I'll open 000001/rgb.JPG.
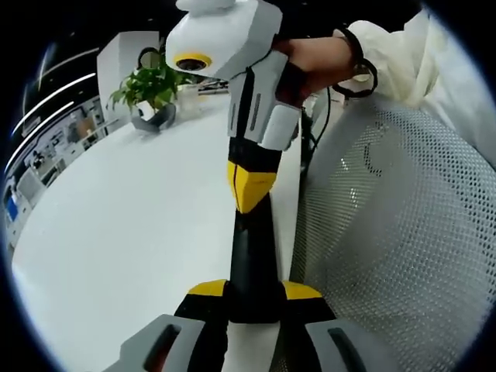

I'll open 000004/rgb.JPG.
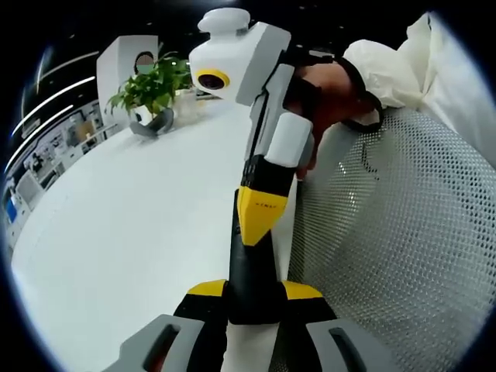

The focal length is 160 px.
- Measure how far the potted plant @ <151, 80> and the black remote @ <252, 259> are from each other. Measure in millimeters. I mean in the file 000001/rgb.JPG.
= 643
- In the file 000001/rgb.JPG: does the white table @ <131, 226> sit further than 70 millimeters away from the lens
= yes
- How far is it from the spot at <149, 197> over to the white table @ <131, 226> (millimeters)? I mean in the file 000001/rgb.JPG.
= 56
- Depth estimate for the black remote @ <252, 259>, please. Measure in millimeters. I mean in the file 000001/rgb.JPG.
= 124
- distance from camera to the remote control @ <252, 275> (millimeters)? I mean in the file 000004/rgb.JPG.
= 109
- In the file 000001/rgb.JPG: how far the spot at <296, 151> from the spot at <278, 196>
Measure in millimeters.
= 139
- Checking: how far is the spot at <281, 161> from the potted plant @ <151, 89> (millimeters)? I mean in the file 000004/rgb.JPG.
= 614
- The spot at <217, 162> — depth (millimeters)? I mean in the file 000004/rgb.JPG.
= 283
